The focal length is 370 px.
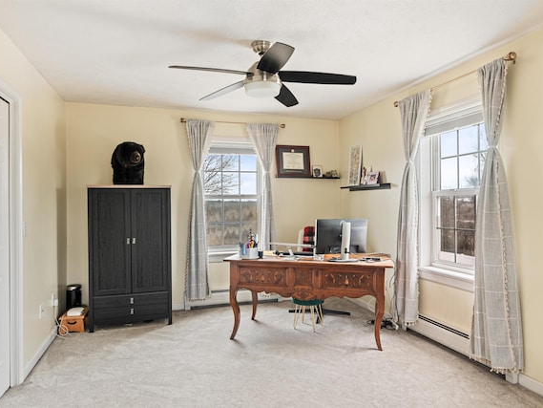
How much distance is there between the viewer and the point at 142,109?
4673mm

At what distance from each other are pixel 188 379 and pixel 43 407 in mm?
955

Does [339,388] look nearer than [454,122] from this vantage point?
Yes

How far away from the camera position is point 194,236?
4684mm

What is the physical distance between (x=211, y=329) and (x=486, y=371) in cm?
259

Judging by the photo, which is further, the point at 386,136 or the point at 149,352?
the point at 386,136

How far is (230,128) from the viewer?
5.02m

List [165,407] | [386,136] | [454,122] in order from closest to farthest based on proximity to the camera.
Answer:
1. [165,407]
2. [454,122]
3. [386,136]

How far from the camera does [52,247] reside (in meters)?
3.78

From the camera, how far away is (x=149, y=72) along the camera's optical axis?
11.3 feet

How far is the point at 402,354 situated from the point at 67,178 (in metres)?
4.10

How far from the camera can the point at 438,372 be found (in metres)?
2.92

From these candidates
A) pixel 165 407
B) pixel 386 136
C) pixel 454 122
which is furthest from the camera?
pixel 386 136

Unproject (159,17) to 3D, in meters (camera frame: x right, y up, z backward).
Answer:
(-0.72, 1.20, -2.40)

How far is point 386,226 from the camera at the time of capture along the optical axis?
436 centimetres

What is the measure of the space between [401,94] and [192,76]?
87.7 inches

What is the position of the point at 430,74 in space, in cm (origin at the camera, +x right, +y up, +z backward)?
(150, 122, -348)

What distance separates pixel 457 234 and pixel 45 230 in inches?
154

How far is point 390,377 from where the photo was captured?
2.84 m

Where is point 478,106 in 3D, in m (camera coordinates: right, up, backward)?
(1.75, 0.82, -3.10)

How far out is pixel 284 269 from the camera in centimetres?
354

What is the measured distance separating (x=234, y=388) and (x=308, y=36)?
2613 mm

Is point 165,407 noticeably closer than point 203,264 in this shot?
Yes
